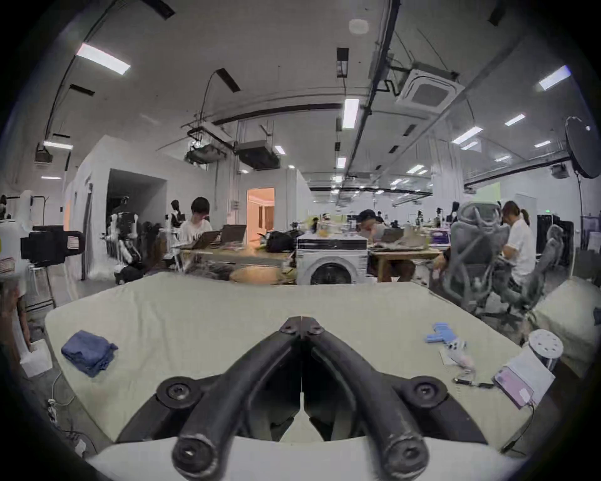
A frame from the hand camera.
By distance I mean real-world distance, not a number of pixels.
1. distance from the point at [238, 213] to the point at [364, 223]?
~531 cm
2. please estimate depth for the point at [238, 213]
~639 cm
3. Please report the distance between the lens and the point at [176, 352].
~39 cm
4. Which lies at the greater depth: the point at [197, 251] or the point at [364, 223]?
The point at [364, 223]
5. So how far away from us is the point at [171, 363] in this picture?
~33 cm
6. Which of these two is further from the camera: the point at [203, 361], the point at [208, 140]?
The point at [208, 140]
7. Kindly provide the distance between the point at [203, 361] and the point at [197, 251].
~112 cm
